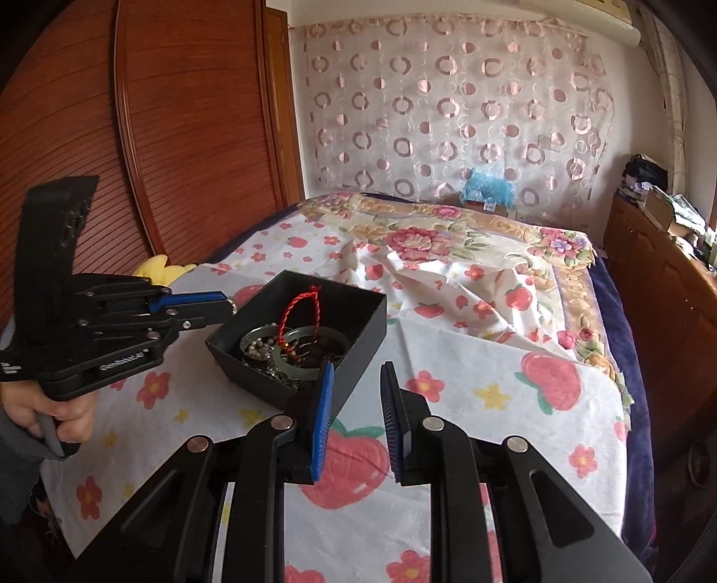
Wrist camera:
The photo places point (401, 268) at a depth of 854 mm.
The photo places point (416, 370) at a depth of 259 mm.
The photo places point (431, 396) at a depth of 234 mm.
